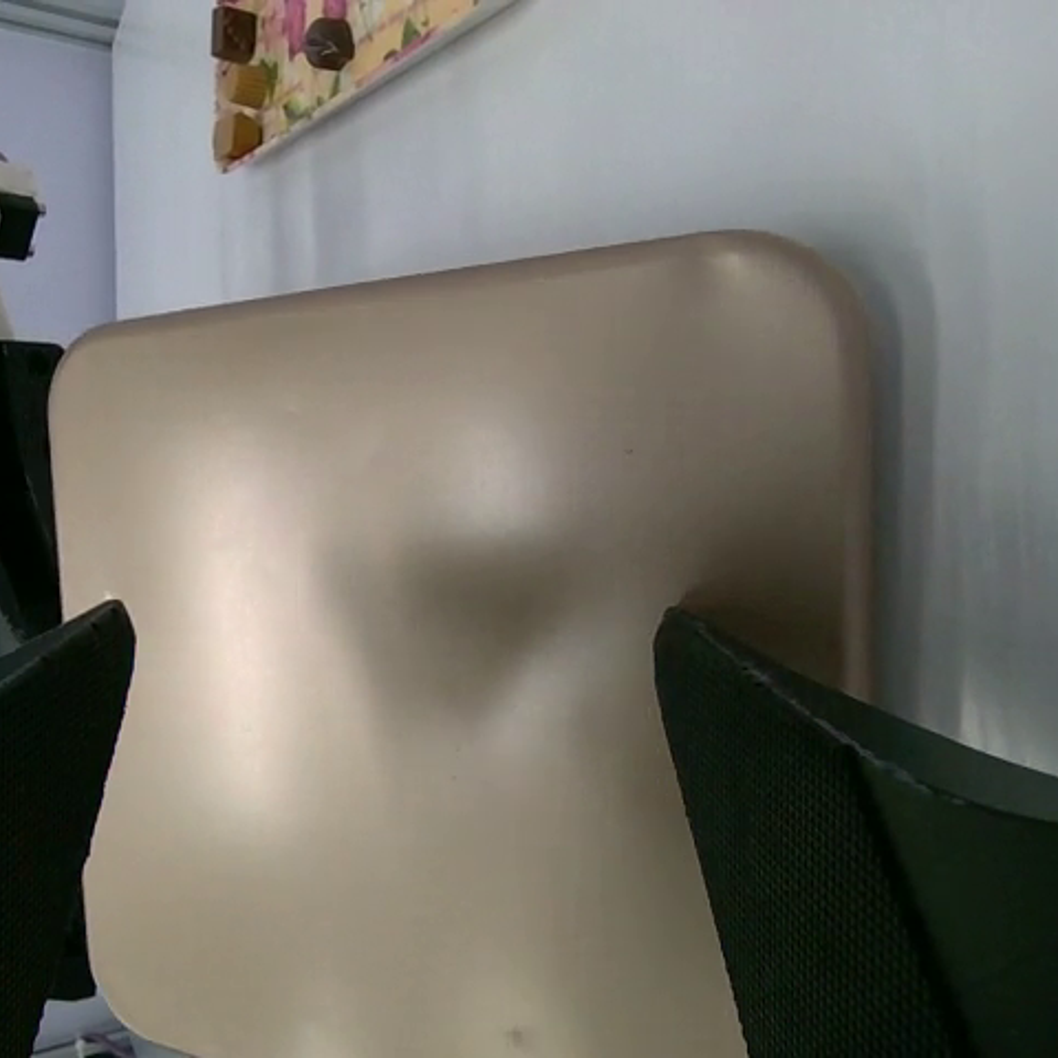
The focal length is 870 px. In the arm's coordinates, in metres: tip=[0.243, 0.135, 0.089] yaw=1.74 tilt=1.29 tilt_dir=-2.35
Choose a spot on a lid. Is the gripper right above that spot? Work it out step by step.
Lid: at (470, 662)
Where the gripper would land: (518, 626)
Error right in the picture ≈ -0.010 m
Error up in the picture ≈ -0.007 m
Picture right, in the arm's axes = (cos(yaw), sin(yaw)) = (cos(1.74), sin(1.74)) = (-0.168, 0.986)
Picture up, in the arm's axes = (-sin(yaw), cos(yaw)) = (-0.986, -0.168)
Move = error right * picture right + error up * picture up = -0.010 * (-0.168, 0.986) + (-0.007) * (-0.986, -0.168) = (0.009, -0.009) m
Target = tip + move = (0.243, 0.135) + (0.009, -0.009) = (0.252, 0.126) m
Distance to move = sqrt(0.009^2 + (-0.009)^2) = 0.013 m
Lined up (within 0.02 m)? 0.013 < 0.02, so yes
